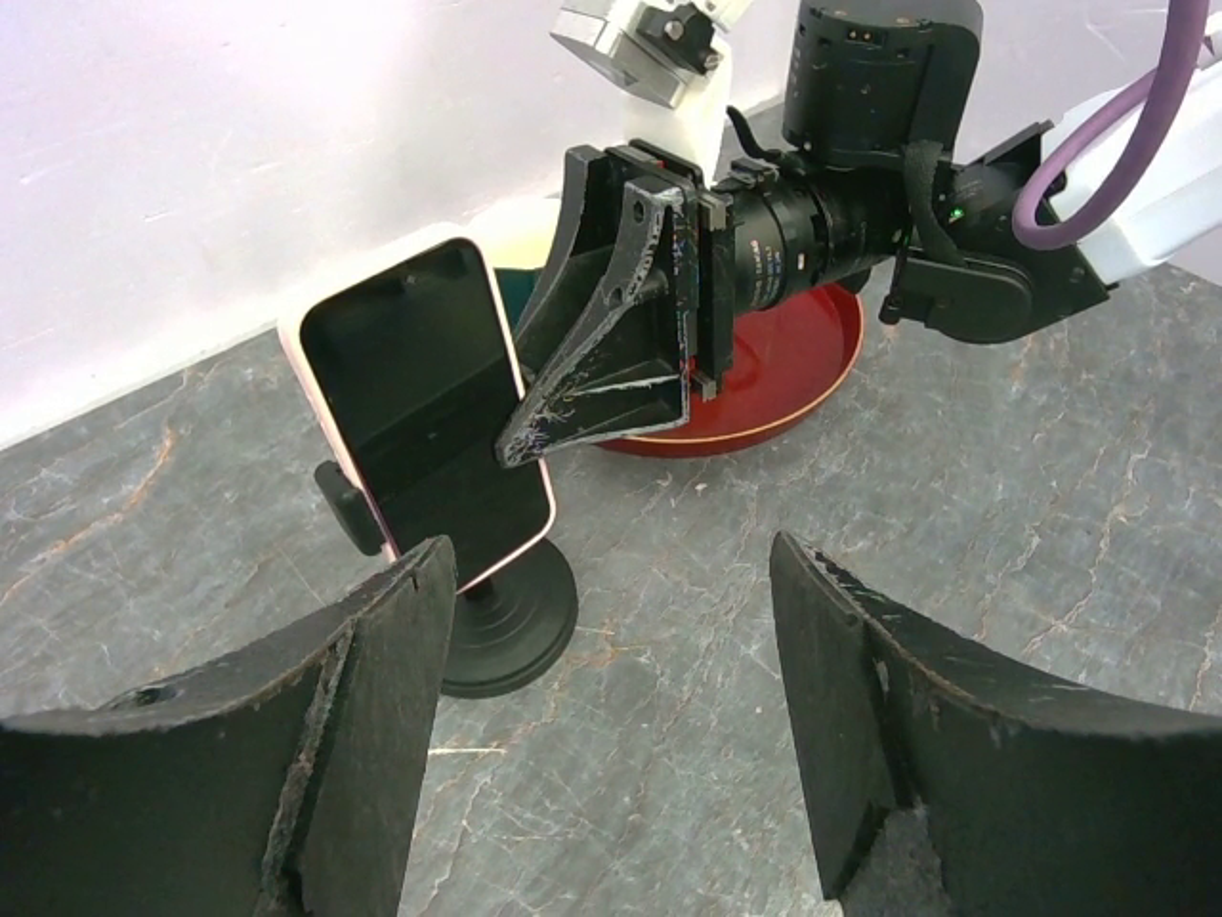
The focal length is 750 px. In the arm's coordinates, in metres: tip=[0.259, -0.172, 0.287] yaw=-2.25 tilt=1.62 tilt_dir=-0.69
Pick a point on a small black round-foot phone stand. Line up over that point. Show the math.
Small black round-foot phone stand: at (516, 619)
Going straight down, the gripper lands at: (638, 888)
Gap right in the picture ≈ -0.066 m
Gap up in the picture ≈ 0.133 m
Picture right, in the arm's axes = (cos(yaw), sin(yaw)) = (cos(-2.25), sin(-2.25)) = (-0.628, -0.778)
Picture up, in the arm's axes = (-sin(yaw), cos(yaw)) = (0.778, -0.628)
Move = gap right × picture right + gap up × picture up = -0.066 × (-0.628, -0.778) + 0.133 × (0.778, -0.628) = (0.145, -0.032) m
Target = tip + move = (0.259, -0.172) + (0.145, -0.032) = (0.404, -0.204) m
Length of the move = √(0.145² + (-0.032)²) = 0.148 m
Lined up before moving (within 0.02 m)? 0.148 ≥ 0.02, so no
